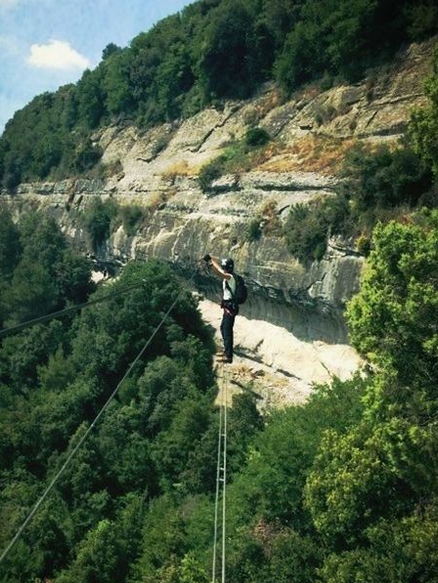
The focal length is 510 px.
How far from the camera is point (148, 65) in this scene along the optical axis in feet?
160

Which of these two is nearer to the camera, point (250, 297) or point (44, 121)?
point (250, 297)

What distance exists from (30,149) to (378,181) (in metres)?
54.9

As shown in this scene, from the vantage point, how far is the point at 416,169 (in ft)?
59.4

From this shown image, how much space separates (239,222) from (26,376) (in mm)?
20740

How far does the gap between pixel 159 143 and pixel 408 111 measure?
23.9 m

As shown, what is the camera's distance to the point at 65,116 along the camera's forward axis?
61.6m

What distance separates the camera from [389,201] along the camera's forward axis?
18997mm

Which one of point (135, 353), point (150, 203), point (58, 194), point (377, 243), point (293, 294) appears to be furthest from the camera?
point (58, 194)

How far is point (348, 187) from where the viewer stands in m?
20.8

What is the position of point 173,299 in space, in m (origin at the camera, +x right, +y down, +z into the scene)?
(-2.56, 0.45, 28.35)

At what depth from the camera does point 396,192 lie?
18.4 meters

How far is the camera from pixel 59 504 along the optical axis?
23.8m

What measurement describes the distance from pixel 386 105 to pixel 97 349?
1975cm

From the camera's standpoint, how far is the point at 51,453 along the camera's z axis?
27967 mm

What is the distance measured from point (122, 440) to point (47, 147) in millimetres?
42931

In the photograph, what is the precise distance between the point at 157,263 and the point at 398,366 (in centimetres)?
2062

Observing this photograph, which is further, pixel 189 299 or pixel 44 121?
pixel 44 121

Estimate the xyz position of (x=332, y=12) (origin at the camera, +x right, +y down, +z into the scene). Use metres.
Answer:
(6.12, -15.08, 29.11)

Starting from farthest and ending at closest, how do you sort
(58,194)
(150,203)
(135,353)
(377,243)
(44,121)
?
(44,121) > (58,194) > (150,203) > (135,353) > (377,243)

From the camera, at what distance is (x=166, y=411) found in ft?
82.9

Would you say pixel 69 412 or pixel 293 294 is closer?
pixel 293 294

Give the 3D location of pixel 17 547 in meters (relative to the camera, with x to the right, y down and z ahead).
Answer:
(-9.51, 12.06, 22.62)
